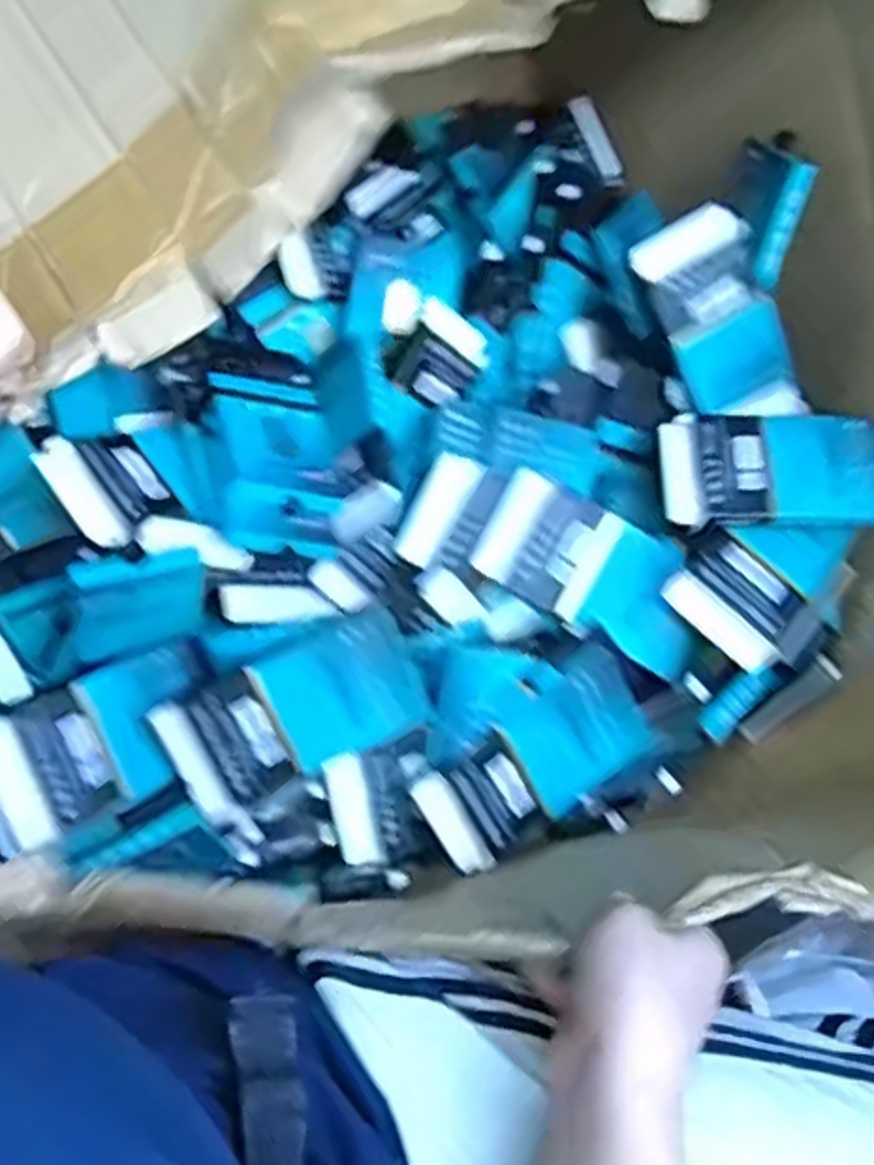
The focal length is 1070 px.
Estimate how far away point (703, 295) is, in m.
0.73
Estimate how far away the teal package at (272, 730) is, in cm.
64.7
